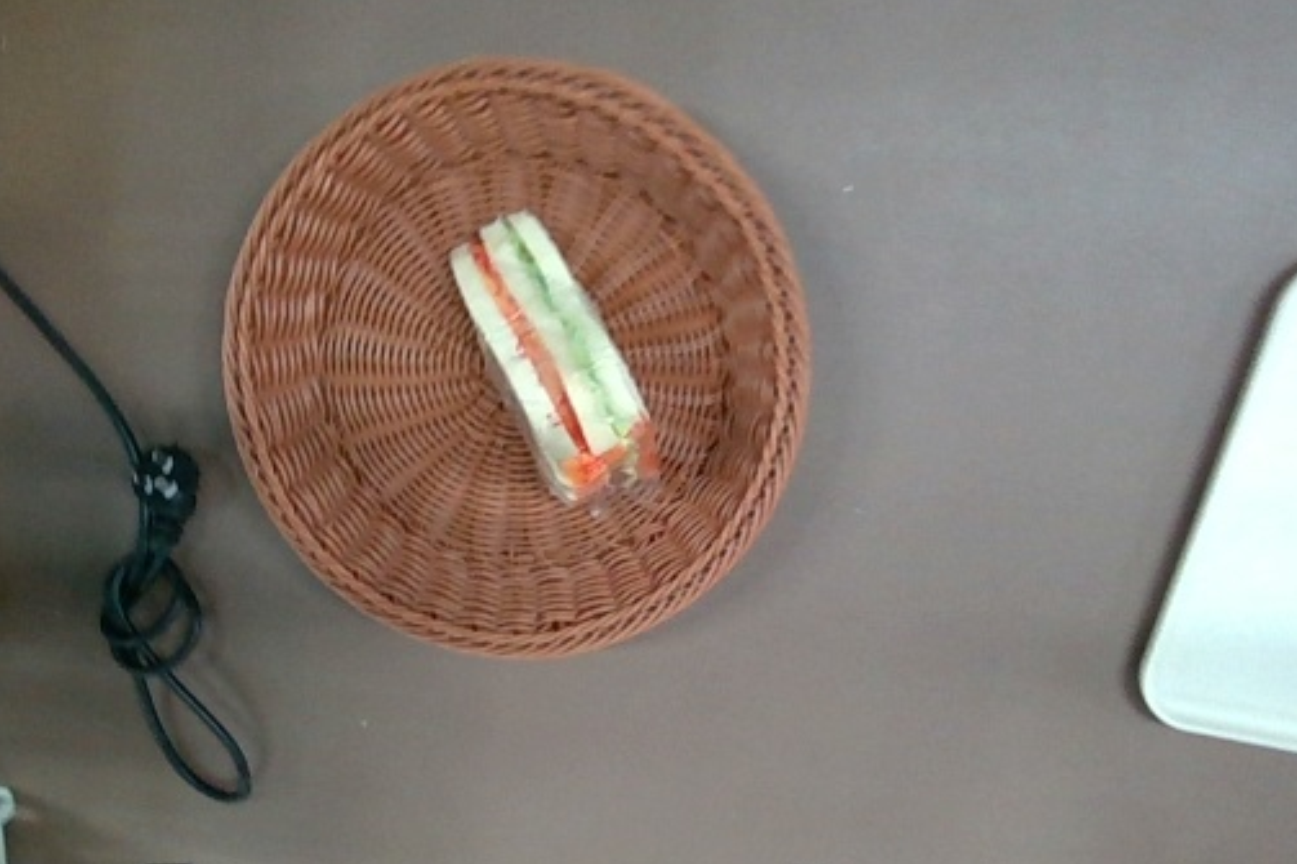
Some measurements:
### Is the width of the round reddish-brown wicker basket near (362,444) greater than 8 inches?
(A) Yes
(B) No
A

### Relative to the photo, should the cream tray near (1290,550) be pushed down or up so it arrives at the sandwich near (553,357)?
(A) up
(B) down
A

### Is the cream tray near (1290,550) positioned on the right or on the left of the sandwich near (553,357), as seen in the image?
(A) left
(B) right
B

